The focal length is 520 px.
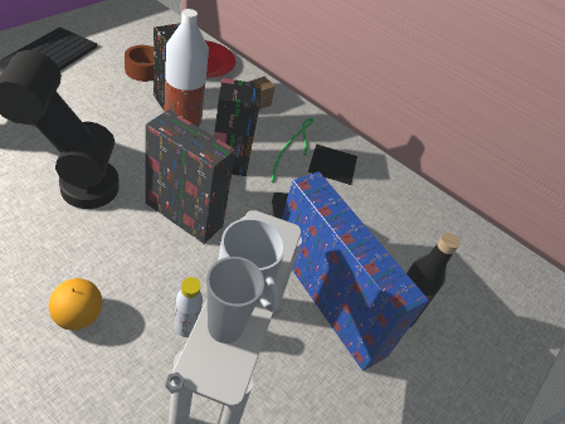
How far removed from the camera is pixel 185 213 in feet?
3.272

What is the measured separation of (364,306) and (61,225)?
0.590 meters

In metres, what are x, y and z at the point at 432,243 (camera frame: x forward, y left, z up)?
(1.141, -0.323, -0.067)

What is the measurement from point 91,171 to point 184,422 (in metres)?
0.476

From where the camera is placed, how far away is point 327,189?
91.6cm

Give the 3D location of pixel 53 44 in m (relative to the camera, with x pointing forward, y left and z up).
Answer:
(1.333, 0.610, 0.446)

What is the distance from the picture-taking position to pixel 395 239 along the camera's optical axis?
1128 mm

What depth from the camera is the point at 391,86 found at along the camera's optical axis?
56.44 inches

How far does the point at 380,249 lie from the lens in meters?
0.849

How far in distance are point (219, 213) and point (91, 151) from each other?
10.49 inches

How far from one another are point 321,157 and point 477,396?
0.603 metres

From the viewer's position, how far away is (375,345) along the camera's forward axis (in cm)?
85.6

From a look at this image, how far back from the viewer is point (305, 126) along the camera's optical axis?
4.312ft

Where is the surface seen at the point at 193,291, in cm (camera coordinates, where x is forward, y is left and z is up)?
(80.5, 13.8, -12.2)

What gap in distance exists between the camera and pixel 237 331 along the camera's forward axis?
25.28 inches

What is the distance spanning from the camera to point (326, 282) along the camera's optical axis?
36.46 inches
